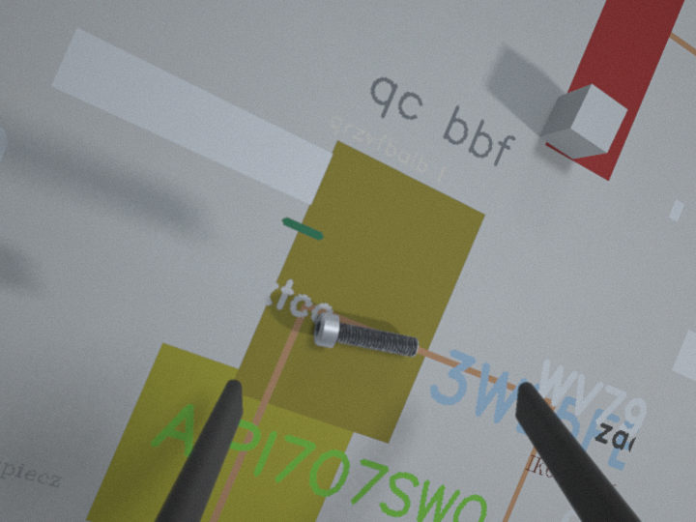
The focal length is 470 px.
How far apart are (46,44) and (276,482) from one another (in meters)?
0.175

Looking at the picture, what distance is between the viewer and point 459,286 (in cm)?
19.6

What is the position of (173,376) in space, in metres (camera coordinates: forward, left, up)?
(0.172, 0.063, -0.042)

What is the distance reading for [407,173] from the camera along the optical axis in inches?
7.36

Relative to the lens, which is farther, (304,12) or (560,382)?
(560,382)

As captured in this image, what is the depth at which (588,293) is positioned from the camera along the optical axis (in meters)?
0.212

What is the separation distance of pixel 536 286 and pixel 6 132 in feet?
0.677

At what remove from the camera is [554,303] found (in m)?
0.208

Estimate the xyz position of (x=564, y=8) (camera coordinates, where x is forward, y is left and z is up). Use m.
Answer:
(0.197, -0.090, 0.105)

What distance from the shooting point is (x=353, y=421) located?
0.624ft

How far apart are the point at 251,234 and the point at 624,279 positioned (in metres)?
0.168

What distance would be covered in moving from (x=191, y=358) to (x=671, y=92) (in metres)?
0.235

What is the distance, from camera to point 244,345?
0.177 metres

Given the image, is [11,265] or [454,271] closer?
[11,265]

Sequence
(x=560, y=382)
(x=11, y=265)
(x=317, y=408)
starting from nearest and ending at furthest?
(x=11, y=265)
(x=317, y=408)
(x=560, y=382)

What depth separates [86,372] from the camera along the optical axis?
0.541ft

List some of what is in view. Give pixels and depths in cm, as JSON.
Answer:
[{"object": "bolt", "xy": [362, 336], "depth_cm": 17.7}, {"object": "cube", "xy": [583, 122], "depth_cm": 18.2}]

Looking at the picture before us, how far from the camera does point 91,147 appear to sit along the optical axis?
0.523ft
